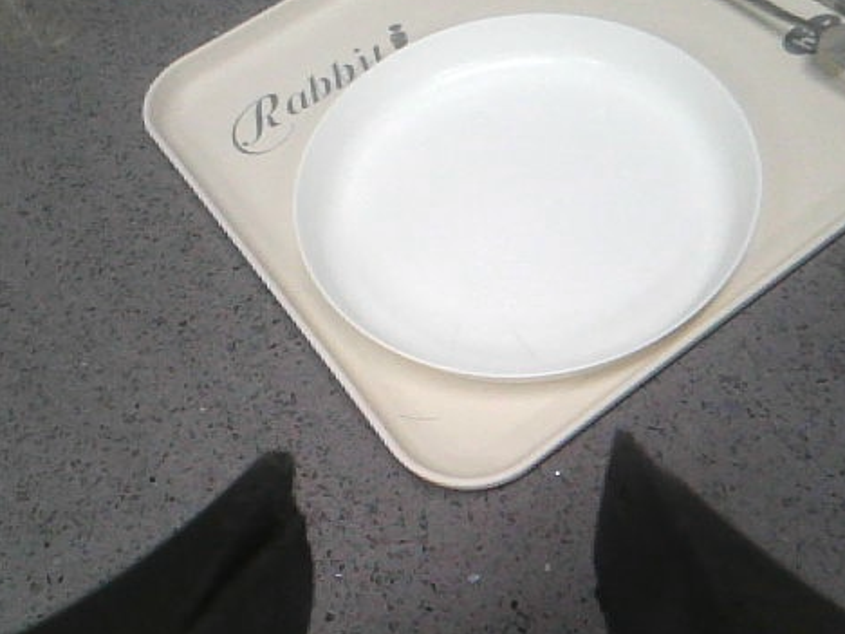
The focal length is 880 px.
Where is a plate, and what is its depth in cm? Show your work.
Position in the image: (528, 194)
Edges: (295, 196), (759, 196)
Span in pixels = 759 - 295 = 464 px
Actual span ≈ 18.1 cm
Distance = focal length * actual span / span in pixels = 880 * 18.1 / 464 = 34.3 cm
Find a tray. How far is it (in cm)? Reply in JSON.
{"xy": [235, 109], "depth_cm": 41.6}
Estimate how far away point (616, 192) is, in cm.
35.8
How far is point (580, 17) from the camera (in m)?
0.395
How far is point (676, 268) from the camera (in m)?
0.335
